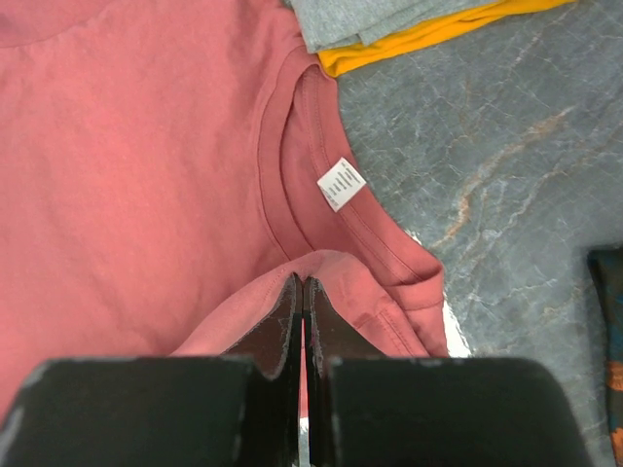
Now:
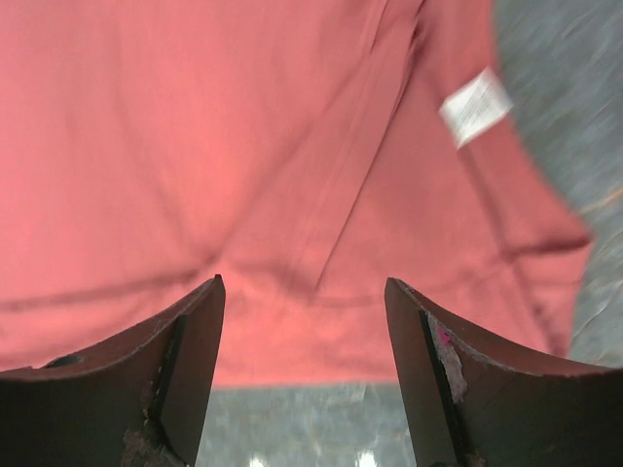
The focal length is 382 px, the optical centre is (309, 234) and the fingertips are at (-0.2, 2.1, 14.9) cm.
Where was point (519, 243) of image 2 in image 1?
[394, 280]
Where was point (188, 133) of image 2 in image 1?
[117, 228]
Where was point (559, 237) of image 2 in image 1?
[421, 270]
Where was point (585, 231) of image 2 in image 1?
[437, 261]
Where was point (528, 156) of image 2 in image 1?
[386, 212]
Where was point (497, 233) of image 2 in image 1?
[377, 275]
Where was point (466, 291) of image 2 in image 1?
[366, 327]
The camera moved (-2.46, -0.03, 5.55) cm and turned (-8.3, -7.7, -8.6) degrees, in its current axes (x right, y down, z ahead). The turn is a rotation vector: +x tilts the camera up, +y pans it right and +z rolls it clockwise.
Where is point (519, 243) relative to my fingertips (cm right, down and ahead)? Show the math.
In image 1: (394, 280)
Lens distortion: small
Corrected for the turn = (394, 280) rotated by (8.3, 7.7, 8.6) degrees = (445, 242)
Parallax in x = 445 − 519 = -74 px
Pixels from centre = 445 − 309 = 136 px
Depth = (focal length × move right − pixels from centre × move ahead) / parallax = (382 × (-2.46) − 136 × 5.55) / (-74) = (-939.72 − 754.8) / (-74) = -1694.52 / (-74) = 22.9 cm
Right of the camera ≈ 12.7 cm
Down from the camera ≈ 0.6 cm
From the fingertips = (right, down, depth) − fingertips = (12.7, 0.6, 22.9) − (-0.2, 2.1, 14.9) = (12.9, -1.5, 8.0) cm
Between the fingers? no
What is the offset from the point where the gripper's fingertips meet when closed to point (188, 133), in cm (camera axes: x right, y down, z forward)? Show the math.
In image 1: (117, 228)
Lens distortion: small
Corrected for the turn = (117, 228) rotated by (8.3, 7.7, 8.6) degrees = (182, 150)
Parallax in y = 150 − 133 = 17 px
Pixels from centre = 150 − 234 = -84 px
Depth = (focal length × move down − pixels from centre × move ahead) / parallax = (382 × (-0.03) − (-84) × 5.55) / 17 = (-11.46 − (-466.2)) / 17 = 454.74 / 17 = 26.7 cm
Right of the camera = (x − centre x) × depth / focal length = (188 − 309) × 26.7 / 382 = -8.5 cm
Down from the camera = (y − centre y) × depth / focal length = (133 − 234) × 26.7 / 382 = -7.1 cm
From the fingertips = (right, down, depth) − fingertips = (-8.5, -7.1, 26.7) − (-0.2, 2.1, 14.9) = (-8.3, -9.2, 11.8) cm
Between the fingers? no
